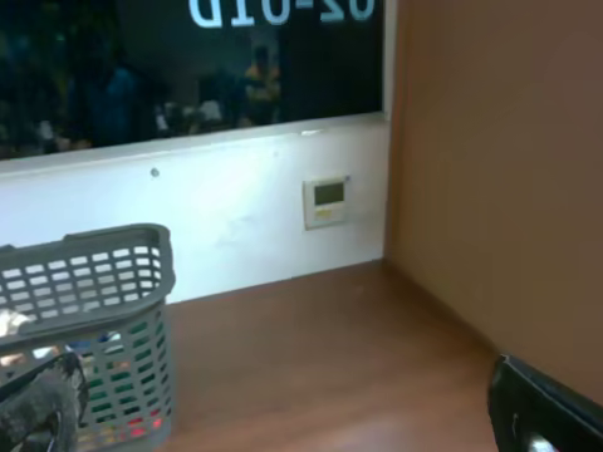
1. What depth does the camera see the surface at (435, 418) at? Give it in centimeters.
approx. 65.2 cm
2. what's the real distance the surface at (222, 58) to the surface at (82, 96)
Give it in centimeters.
approx. 30.2 cm
3. Is the surface at (579, 79) at less than 31 cm from the camera? Return a boolean.
false
4. Between the surface at (32, 279) and the surface at (315, 273), which is nearer the lens?
the surface at (32, 279)
5. Measure how far the surface at (435, 418) and the surface at (315, 273) are from each other. Give it in centimeters.
approx. 52.1 cm
6. If you measured from the camera, would the surface at (222, 58) or the surface at (322, 176) be closer?
the surface at (222, 58)
